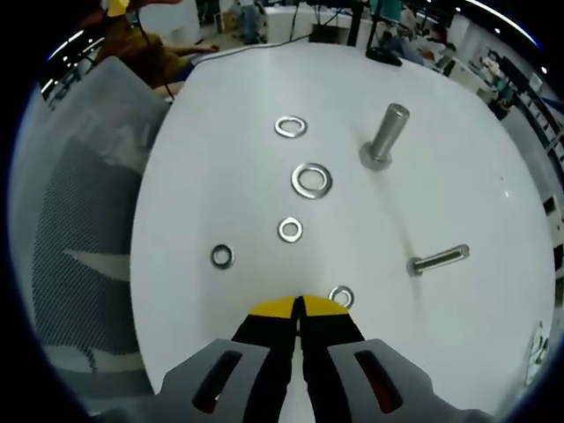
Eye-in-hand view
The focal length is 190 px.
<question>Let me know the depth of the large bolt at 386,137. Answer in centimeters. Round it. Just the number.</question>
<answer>13</answer>
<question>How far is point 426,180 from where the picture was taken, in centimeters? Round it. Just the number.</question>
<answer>16</answer>
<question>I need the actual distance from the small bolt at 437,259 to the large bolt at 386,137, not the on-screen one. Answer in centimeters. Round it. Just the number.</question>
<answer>10</answer>
